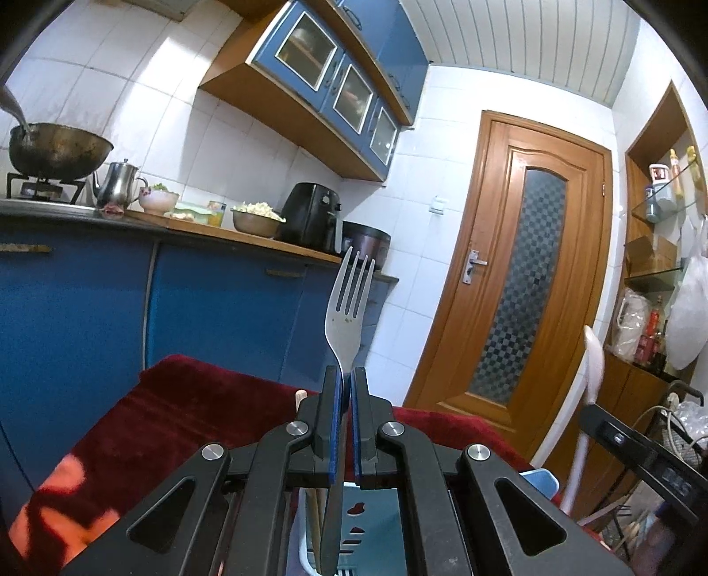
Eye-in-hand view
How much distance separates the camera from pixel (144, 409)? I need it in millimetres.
226 millimetres.
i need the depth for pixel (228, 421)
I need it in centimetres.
Maybe 27.7 centimetres.
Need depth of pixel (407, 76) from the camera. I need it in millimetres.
Pixel (407, 76) sits about 1127 millimetres away.
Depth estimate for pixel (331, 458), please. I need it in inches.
2.7 inches.
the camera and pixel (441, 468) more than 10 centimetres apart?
no
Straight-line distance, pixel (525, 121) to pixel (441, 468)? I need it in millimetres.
1825 millimetres or so.
